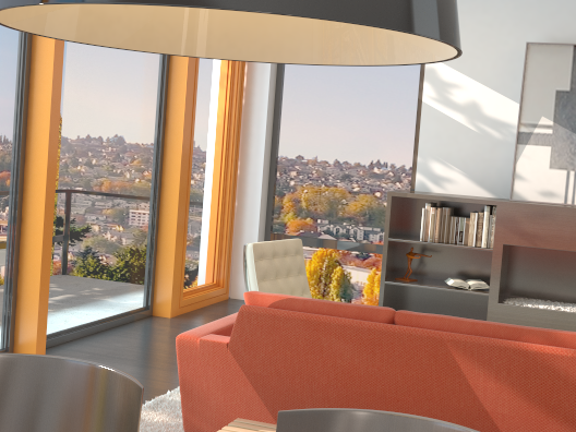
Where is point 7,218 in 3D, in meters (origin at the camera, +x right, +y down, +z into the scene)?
(-1.74, 0.02, 5.97)

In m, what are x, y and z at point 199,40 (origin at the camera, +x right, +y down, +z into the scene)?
(-0.13, -0.26, 1.45)

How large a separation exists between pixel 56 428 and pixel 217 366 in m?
2.00

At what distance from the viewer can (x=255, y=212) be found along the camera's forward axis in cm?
904

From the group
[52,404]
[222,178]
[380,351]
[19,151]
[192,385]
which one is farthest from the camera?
[222,178]

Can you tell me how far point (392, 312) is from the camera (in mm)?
3916

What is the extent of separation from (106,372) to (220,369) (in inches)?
80.4

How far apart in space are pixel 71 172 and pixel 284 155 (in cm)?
292

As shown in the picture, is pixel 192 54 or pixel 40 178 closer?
pixel 192 54

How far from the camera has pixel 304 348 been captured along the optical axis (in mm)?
3967

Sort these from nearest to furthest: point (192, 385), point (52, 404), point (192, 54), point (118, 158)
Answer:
1. point (192, 54)
2. point (52, 404)
3. point (192, 385)
4. point (118, 158)

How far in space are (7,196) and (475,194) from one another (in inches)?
167

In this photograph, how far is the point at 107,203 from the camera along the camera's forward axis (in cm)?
714

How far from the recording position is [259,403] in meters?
4.10

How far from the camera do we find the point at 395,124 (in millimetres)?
8791

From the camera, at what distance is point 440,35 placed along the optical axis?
103 centimetres

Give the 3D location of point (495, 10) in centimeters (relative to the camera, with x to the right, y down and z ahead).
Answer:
(180, -178, 839)

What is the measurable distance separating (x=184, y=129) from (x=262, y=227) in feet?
5.40

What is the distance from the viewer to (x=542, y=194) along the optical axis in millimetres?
7980

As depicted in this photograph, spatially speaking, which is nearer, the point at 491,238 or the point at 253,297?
the point at 253,297

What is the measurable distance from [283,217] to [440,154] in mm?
1612

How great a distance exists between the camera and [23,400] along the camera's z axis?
2.16 m

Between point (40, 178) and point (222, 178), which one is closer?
point (40, 178)
